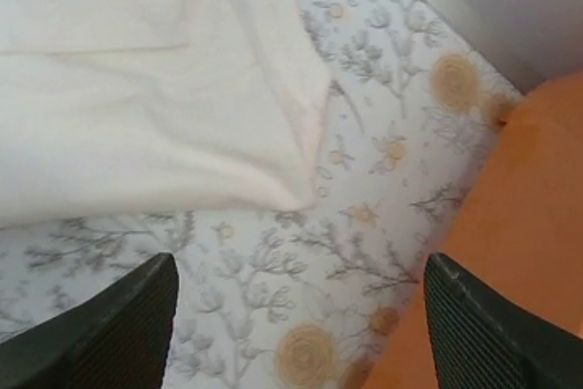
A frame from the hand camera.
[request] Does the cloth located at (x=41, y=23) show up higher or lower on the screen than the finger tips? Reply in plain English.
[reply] In the picture, the cloth located at (x=41, y=23) appears higher than the finger tips.
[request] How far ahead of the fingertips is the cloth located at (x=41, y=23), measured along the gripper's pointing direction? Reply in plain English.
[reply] Roughly 18.8 centimeters.
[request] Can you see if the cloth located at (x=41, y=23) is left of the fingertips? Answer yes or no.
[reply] yes
